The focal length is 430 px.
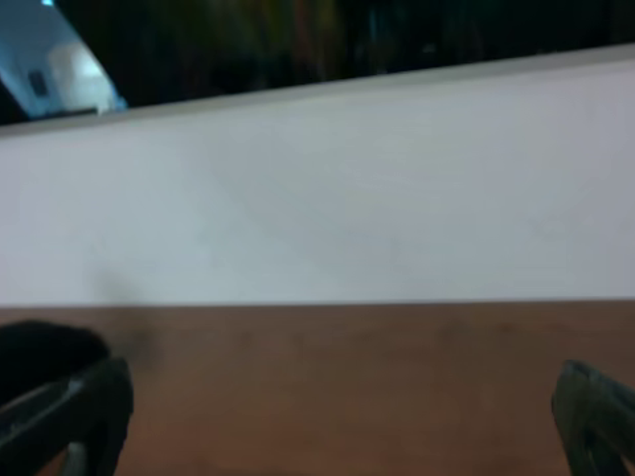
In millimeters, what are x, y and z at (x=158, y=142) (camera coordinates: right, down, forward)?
(-269, -162, 740)

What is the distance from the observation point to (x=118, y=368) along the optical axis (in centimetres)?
9.4

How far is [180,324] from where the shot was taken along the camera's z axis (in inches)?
31.59

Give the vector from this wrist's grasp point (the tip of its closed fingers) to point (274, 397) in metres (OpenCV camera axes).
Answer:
(-0.062, 0.180, 0.487)

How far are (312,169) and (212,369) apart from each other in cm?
34.5

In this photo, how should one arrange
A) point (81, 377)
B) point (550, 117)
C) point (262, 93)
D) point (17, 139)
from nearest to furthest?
point (81, 377), point (550, 117), point (262, 93), point (17, 139)

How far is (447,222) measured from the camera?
668 millimetres

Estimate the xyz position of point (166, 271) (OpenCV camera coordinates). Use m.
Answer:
(-0.291, 0.065, 0.846)

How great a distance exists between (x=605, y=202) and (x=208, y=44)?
66.8cm

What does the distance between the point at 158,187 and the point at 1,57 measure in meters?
0.390

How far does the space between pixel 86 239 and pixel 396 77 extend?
2.166ft

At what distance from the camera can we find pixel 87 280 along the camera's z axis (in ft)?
2.972

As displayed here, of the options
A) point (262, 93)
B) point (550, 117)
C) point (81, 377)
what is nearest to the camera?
point (81, 377)

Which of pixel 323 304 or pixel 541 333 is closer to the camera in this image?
pixel 541 333

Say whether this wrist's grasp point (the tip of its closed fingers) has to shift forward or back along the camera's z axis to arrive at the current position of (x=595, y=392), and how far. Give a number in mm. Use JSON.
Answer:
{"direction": "back", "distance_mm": 17}

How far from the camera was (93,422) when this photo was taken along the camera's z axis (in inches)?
3.29

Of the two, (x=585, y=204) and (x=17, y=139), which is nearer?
(x=585, y=204)

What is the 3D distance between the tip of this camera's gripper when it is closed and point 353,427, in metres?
0.459

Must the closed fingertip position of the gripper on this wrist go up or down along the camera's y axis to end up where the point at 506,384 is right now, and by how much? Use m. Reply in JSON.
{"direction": "down", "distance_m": 0.152}

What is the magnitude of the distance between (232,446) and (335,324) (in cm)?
26.5

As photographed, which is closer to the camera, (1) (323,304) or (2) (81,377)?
(2) (81,377)

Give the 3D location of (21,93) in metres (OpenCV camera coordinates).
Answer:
(-0.560, -0.275, 0.839)

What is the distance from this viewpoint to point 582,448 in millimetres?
82

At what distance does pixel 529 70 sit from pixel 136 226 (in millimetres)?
706

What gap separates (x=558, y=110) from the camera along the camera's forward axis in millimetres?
568

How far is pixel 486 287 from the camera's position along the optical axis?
696mm

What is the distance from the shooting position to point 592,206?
23.84 inches
